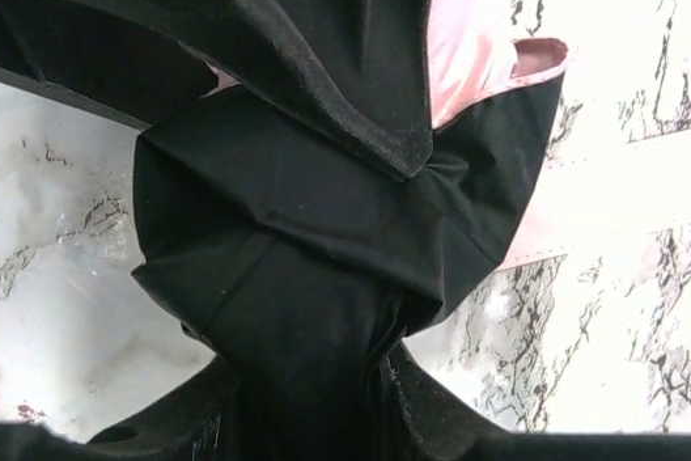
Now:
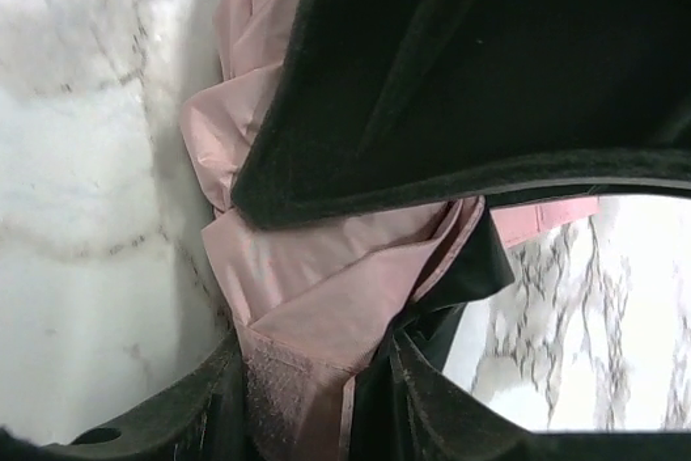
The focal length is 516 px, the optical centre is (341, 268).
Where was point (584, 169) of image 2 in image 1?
moved
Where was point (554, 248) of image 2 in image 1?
out of view
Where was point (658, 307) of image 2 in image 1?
out of view
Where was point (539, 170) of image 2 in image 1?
moved
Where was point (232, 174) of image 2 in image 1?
moved
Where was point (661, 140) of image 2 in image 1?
moved
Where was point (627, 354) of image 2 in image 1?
out of view
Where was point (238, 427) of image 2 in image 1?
on the gripper
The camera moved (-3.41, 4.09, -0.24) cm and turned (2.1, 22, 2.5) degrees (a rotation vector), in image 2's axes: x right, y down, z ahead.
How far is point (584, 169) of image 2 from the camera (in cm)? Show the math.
Match in image 1: it moved, so can't triangulate
Estimated depth ≈ 6.8 cm
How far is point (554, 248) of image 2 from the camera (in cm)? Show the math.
Match in image 1: out of view, so can't triangulate
Estimated depth ≈ 21.4 cm
